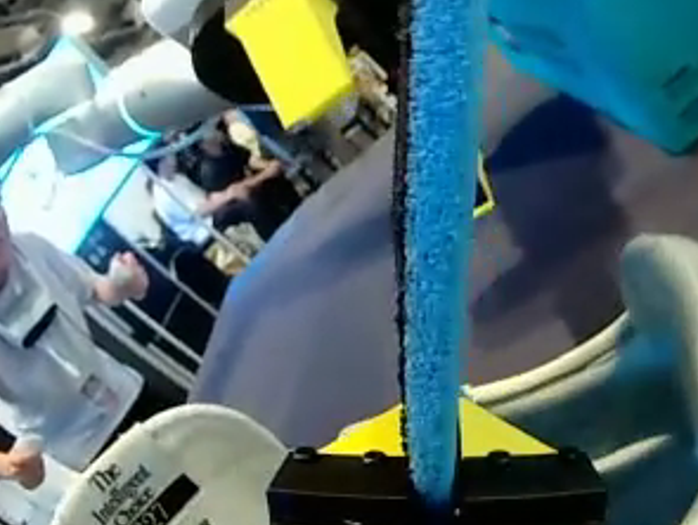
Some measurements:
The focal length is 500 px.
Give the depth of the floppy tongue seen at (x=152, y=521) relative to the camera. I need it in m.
Roughly 0.119 m
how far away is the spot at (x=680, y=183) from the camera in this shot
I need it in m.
Roughly 0.236 m
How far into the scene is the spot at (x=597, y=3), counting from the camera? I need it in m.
Roughly 0.205 m
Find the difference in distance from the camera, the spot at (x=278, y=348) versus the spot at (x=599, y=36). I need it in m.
Roughly 0.338 m
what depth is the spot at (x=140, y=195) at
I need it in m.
Roughly 3.318 m
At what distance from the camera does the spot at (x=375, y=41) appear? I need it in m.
Roughly 0.212 m
